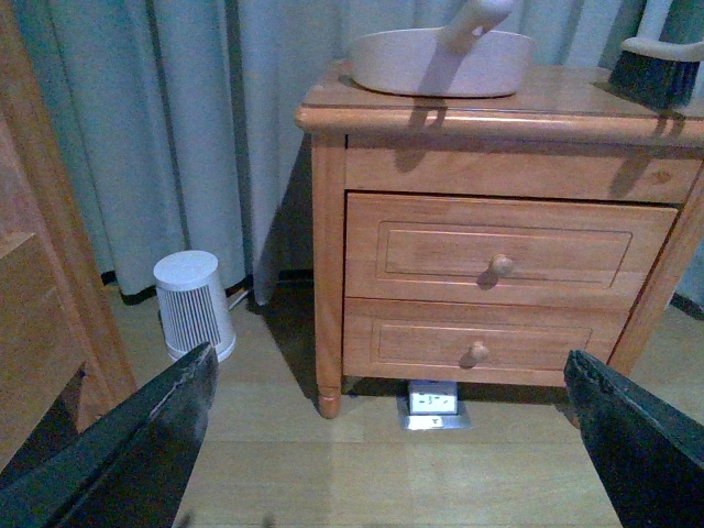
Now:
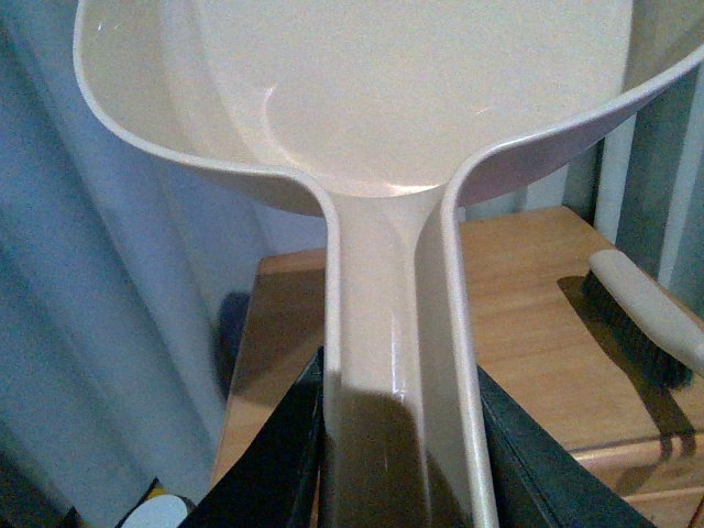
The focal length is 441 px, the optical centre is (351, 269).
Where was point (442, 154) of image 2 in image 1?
out of view
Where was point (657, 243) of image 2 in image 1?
hidden
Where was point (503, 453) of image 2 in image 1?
on the gripper
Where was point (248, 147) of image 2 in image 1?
out of view
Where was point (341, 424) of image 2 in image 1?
moved
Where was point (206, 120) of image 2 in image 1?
out of view
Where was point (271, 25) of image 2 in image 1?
out of view
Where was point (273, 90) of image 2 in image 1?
out of view
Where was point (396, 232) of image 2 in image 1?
out of view
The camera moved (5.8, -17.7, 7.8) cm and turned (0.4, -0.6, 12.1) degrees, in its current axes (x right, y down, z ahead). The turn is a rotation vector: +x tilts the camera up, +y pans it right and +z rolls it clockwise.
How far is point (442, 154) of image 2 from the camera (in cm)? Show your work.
Match in image 1: out of view, so can't triangulate
Depth ≈ 16.8 cm
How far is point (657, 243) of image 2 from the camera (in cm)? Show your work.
Match in image 1: hidden, so can't triangulate
Depth ≈ 66.0 cm
